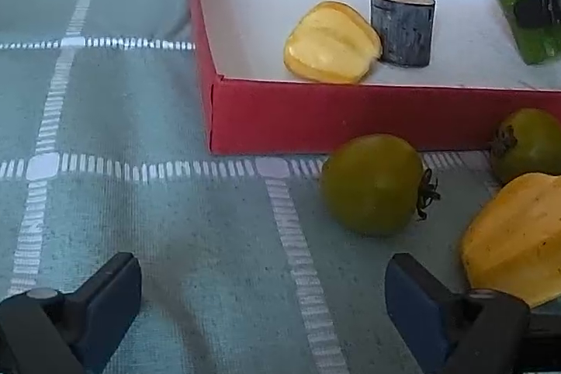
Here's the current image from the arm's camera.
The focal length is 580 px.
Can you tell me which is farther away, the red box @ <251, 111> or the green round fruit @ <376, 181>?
the red box

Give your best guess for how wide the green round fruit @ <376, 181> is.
3.6 centimeters

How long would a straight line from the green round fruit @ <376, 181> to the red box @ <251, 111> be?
5.8 centimeters

